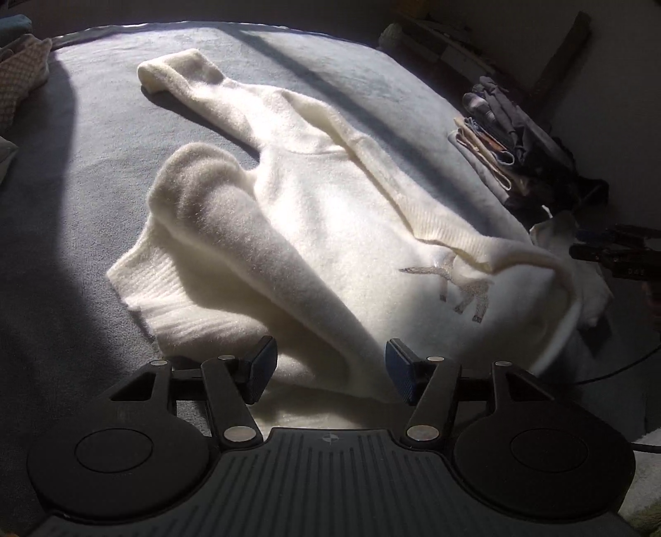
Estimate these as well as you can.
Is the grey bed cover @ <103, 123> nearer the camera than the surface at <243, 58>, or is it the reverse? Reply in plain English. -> It looks like the grey bed cover @ <103, 123> is nearer.
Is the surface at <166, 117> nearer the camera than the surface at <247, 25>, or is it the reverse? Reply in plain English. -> It looks like the surface at <166, 117> is nearer.
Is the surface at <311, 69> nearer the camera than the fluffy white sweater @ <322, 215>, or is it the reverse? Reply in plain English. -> It looks like the fluffy white sweater @ <322, 215> is nearer.
